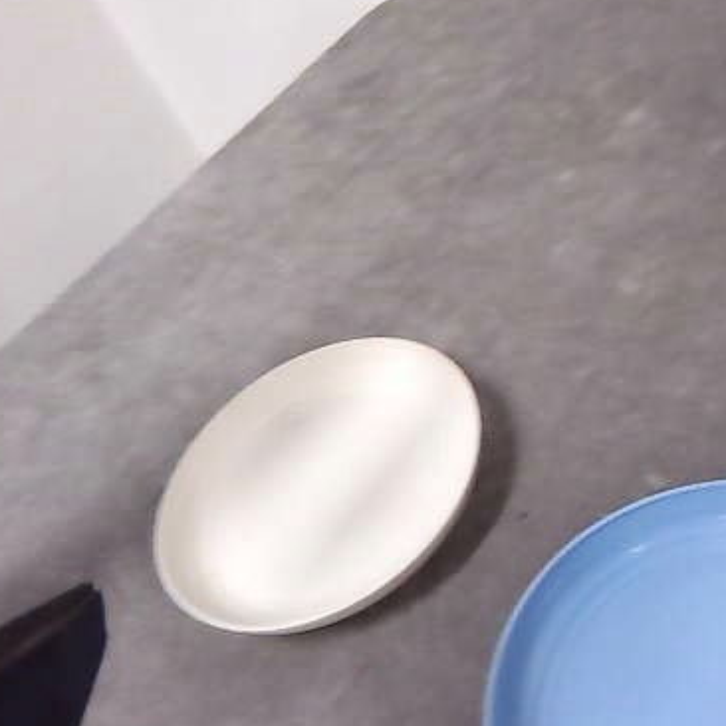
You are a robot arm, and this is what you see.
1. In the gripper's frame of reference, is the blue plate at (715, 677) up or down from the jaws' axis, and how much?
down by 161 mm
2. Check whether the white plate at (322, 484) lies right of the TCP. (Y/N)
N
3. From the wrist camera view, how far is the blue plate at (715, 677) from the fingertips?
271 mm
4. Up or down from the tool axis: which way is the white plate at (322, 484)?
down
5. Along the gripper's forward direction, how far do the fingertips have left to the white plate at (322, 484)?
356 mm
